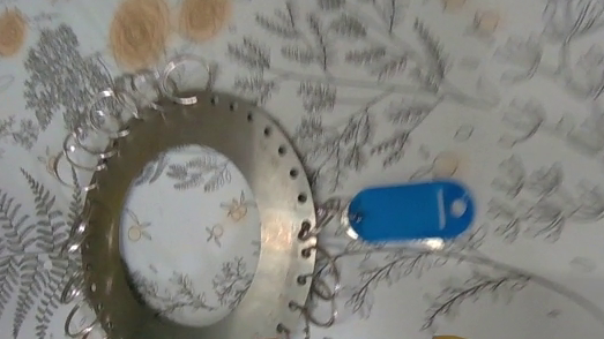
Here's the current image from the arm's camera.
width (the blue key) = 2 cm.
the blue key maximum length = 5 cm.
viewer distance to the blue key = 17 cm.
